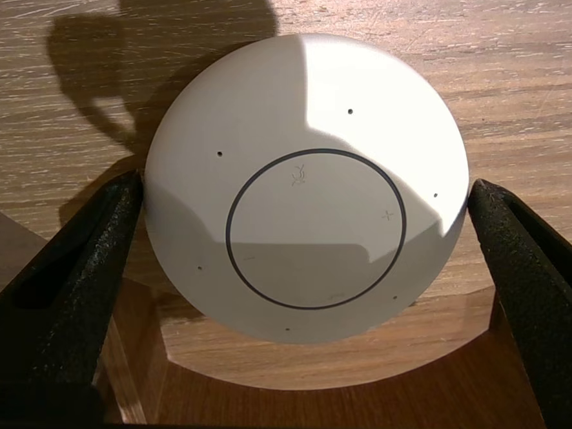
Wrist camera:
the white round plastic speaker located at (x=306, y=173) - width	9.1 centimeters
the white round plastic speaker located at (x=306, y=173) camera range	10.6 centimeters
